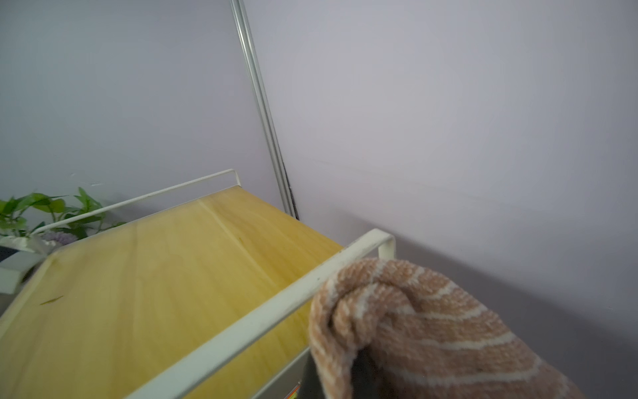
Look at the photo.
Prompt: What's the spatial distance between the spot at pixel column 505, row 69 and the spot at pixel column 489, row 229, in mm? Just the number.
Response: 169

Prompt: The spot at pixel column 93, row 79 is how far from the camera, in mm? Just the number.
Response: 513

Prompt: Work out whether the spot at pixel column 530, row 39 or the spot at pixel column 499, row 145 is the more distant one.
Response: spot at pixel column 499, row 145

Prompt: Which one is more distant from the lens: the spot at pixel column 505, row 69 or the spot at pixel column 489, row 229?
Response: spot at pixel column 489, row 229

